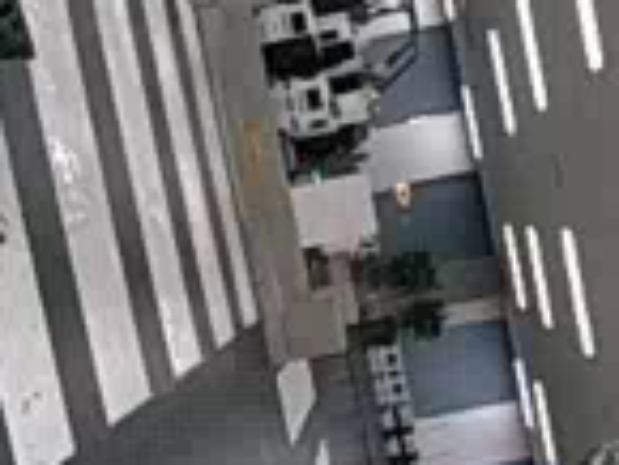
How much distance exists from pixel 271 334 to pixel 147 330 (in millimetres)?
2940

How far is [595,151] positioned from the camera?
6928mm

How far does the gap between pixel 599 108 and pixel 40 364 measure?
4.965 metres

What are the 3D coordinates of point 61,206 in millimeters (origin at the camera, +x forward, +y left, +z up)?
(3206, 834, 82)

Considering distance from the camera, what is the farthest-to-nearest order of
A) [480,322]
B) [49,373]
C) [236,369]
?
1. [480,322]
2. [236,369]
3. [49,373]

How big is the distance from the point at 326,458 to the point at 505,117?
185.85 inches

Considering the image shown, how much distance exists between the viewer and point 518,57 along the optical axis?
9526 millimetres

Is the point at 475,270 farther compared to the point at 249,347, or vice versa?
the point at 475,270

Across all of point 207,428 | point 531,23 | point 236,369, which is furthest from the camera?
point 531,23

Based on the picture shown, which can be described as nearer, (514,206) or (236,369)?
(236,369)

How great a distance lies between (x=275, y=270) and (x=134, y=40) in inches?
111.28

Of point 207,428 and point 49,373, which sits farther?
point 207,428

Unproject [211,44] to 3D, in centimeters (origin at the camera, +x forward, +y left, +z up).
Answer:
(684.5, 69.7, 134.8)

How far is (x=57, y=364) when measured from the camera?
288.5 cm

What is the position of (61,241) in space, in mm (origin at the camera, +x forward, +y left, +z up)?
(3134, 817, -33)

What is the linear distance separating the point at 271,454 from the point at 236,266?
1.230m

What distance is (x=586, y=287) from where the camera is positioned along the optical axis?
26.688ft

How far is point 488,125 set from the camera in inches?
509.45

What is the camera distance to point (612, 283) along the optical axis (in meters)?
7.101

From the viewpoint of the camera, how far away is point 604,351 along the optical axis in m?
7.926

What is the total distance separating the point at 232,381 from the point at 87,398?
2.245m

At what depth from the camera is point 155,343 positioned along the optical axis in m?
3.949

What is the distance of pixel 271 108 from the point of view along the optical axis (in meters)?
8.154
